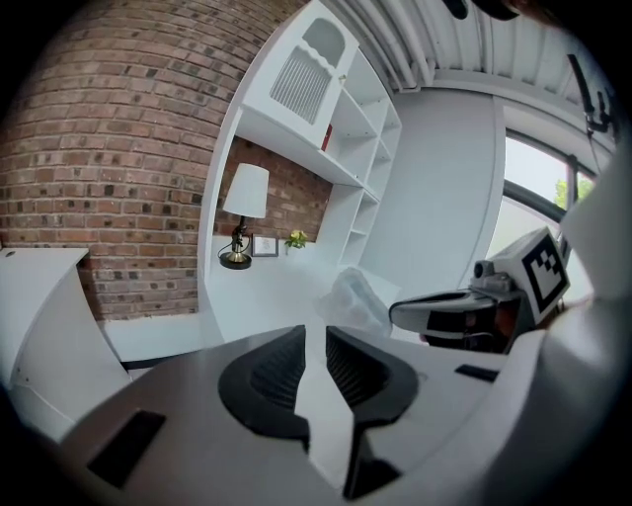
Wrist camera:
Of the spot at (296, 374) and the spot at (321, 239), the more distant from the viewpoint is the spot at (321, 239).
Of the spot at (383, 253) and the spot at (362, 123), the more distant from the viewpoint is the spot at (383, 253).
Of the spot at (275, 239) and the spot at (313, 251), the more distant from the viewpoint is the spot at (313, 251).
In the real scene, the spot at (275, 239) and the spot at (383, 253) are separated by 0.969 m, point to point.
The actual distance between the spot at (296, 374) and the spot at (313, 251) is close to 0.951 m.
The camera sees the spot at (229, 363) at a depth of 0.054 m.
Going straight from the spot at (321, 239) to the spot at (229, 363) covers 0.974 m.
